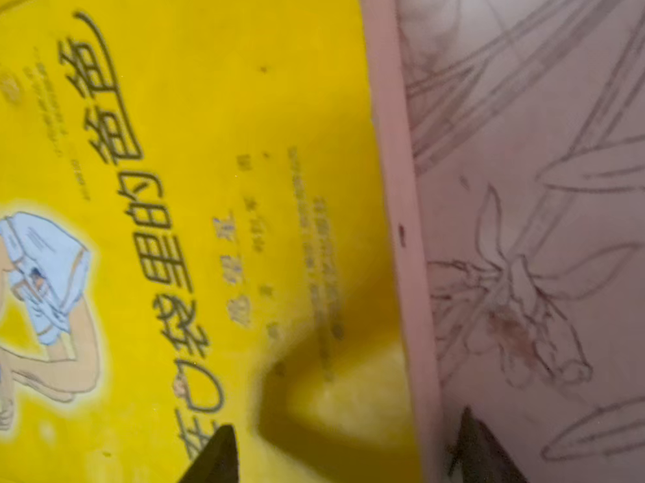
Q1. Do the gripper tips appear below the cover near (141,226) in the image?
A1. Yes.

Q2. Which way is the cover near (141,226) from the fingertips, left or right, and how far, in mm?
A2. 49 mm left.

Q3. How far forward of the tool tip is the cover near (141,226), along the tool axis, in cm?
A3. 3.3 cm.

